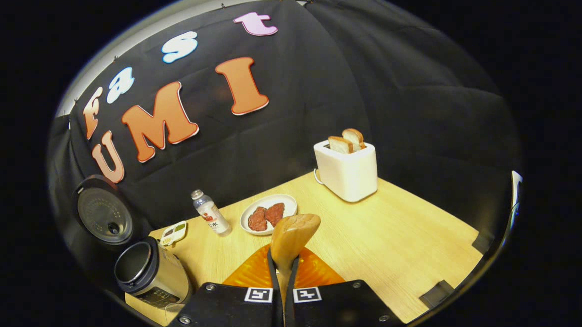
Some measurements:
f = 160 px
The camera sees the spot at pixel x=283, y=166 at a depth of 0.746 meters.
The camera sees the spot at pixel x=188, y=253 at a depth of 0.403 meters.
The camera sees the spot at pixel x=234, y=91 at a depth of 0.583 meters.
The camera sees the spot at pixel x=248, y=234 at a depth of 0.449 meters.
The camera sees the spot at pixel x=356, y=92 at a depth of 0.725 meters.
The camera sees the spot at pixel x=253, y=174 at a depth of 0.716 meters.
